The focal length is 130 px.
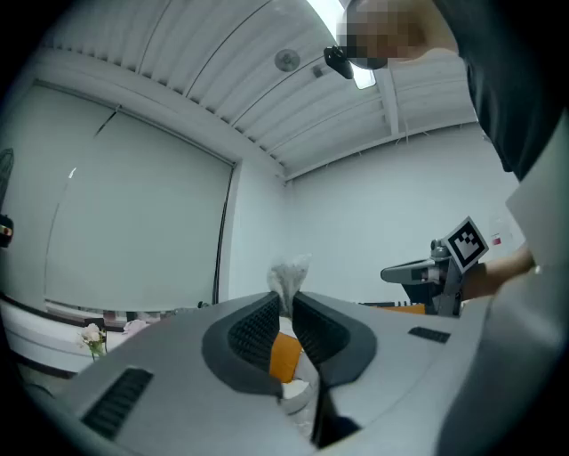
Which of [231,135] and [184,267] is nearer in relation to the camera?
[184,267]

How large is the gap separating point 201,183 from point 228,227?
60.9 centimetres

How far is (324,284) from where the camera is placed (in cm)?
164.3

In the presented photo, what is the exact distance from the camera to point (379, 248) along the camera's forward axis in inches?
53.11

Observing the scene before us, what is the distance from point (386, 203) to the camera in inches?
54.28

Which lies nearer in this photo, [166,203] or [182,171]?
[166,203]

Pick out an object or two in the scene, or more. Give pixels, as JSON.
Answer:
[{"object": "white crinkled tea bag", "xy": [290, 276]}]

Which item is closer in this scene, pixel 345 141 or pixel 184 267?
pixel 184 267

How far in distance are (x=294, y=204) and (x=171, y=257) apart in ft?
6.083

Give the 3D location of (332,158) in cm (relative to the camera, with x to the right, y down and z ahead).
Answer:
(71.1, -103.5, 181.0)

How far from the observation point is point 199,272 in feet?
4.069

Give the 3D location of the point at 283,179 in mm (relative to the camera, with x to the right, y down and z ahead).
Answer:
(-22, -868, 2302)

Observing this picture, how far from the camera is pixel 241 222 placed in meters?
1.501

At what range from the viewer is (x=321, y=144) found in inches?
70.02

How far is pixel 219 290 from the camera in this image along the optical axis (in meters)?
1.336

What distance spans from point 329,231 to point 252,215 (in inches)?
41.01

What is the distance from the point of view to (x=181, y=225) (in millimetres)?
1162

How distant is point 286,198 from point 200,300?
1.947m
